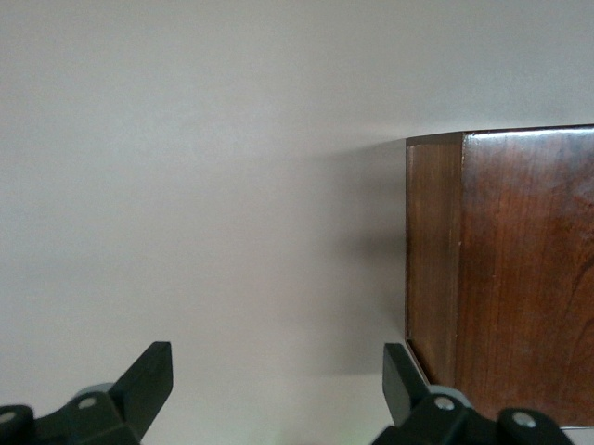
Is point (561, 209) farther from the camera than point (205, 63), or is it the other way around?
point (205, 63)
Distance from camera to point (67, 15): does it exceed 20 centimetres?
Yes.
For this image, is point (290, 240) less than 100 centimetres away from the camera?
Yes.
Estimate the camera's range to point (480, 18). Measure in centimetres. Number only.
52.3
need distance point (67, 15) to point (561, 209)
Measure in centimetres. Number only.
70.7
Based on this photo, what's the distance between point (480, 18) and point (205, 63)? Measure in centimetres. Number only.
41.3
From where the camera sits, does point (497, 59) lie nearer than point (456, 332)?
No.
